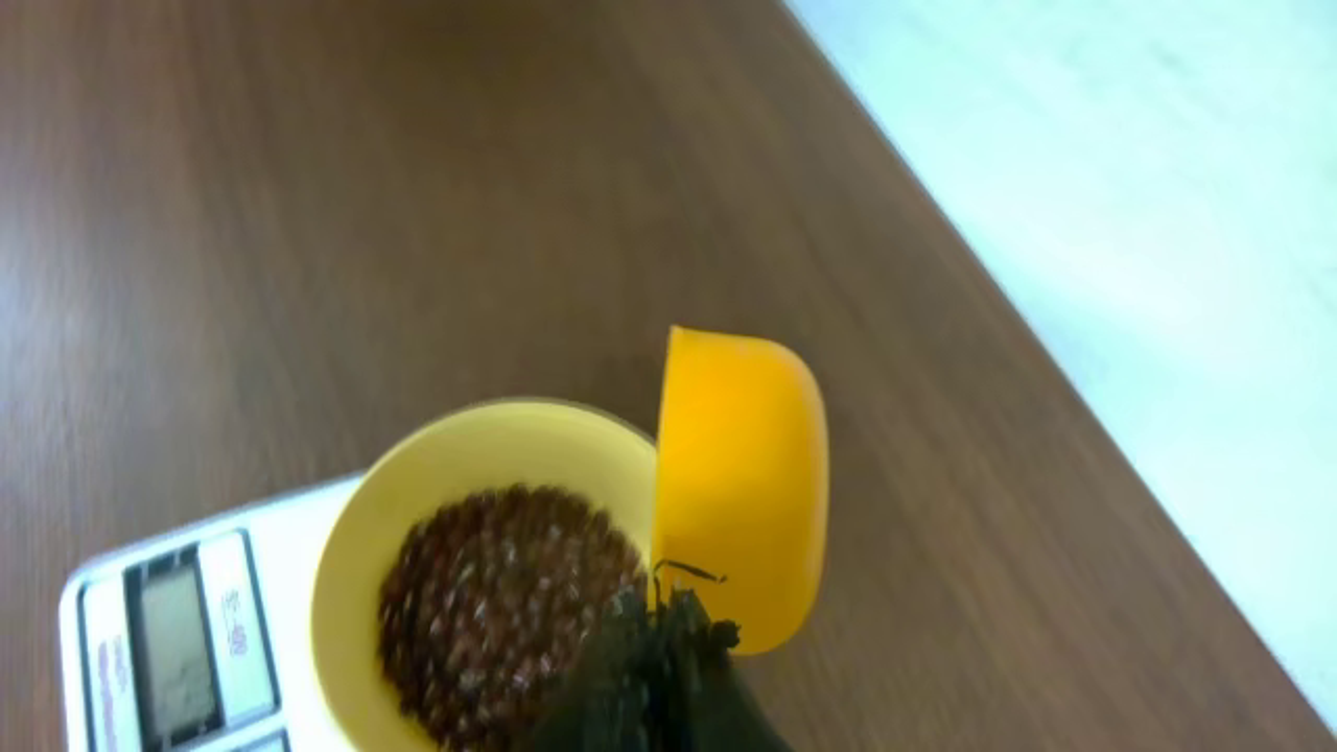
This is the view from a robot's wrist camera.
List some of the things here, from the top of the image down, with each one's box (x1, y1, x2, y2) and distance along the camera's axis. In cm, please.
1. yellow bowl: [311, 401, 656, 752], 23.8 cm
2. white digital kitchen scale: [58, 478, 357, 752], 23.1 cm

